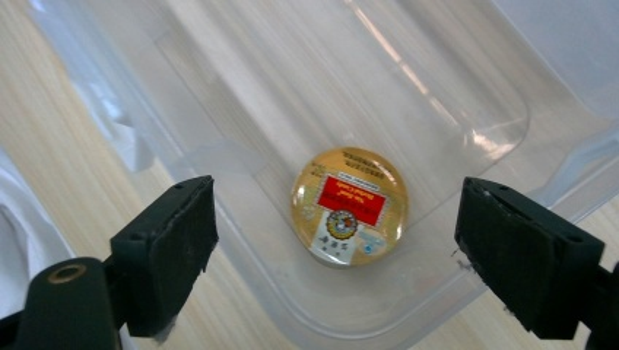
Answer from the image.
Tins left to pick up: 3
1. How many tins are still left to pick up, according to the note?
3 tins
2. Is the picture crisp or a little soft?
A little soft
3. How much depth separates the red label near (349, 204) from the surface at (142, 66)? (in m) Digits only.
0.041
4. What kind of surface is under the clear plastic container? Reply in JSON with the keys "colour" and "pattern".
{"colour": "light beige", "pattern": "wood grain"}
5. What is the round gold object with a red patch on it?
It is a small round tin with a printed lid.
